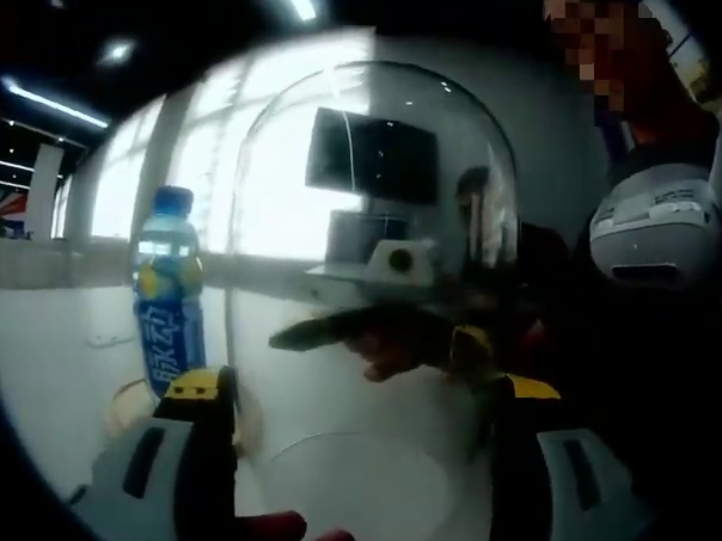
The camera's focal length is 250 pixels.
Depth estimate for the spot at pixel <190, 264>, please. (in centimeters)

17.5

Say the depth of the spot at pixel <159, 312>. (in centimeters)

15.0

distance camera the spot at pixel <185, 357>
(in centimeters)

16.7

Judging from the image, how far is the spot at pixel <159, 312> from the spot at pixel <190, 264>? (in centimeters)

4.9

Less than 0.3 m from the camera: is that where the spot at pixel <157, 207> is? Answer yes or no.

Yes.

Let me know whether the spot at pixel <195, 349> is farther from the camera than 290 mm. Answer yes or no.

No.

